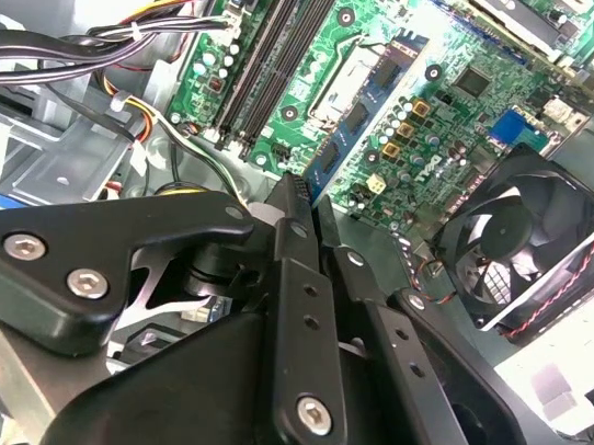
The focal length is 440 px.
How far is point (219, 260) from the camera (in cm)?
11.5
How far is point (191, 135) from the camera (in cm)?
33.2
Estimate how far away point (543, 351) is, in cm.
24.1
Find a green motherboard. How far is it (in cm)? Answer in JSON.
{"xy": [479, 92], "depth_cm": 31.2}
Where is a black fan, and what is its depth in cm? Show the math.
Position in the image: (521, 237)
Edges: (463, 301), (572, 178)
Size in pixels = √((572 − 463)² + (301 − 178)²) = 164 px
Physical size ≈ 9.5 cm
Distance from the camera = focal length × physical size ÷ size in pixels = 440 × 9.5 ÷ 164 = 25.5 cm
